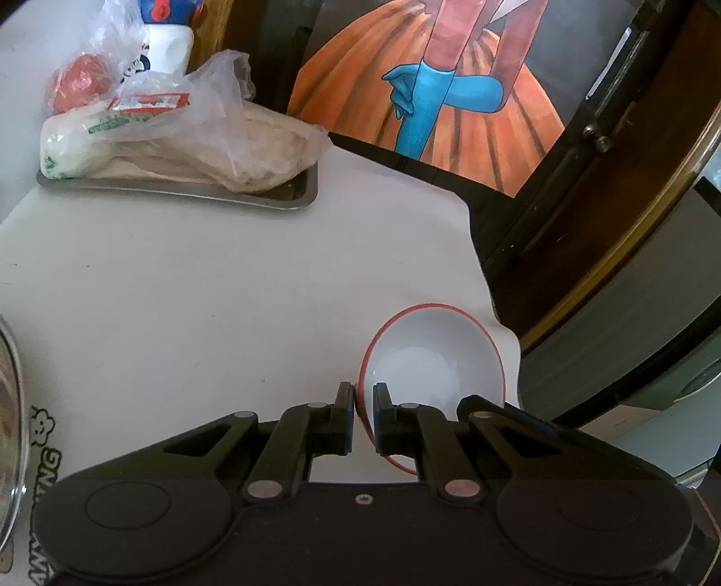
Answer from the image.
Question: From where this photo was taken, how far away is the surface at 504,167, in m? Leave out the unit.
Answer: 0.725

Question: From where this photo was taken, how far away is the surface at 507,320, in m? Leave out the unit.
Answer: 0.973

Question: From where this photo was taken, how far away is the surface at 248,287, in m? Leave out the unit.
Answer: 0.231

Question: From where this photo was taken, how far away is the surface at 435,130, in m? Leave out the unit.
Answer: 0.647

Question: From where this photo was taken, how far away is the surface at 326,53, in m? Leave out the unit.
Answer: 0.500

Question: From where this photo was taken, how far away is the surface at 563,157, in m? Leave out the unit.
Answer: 0.690

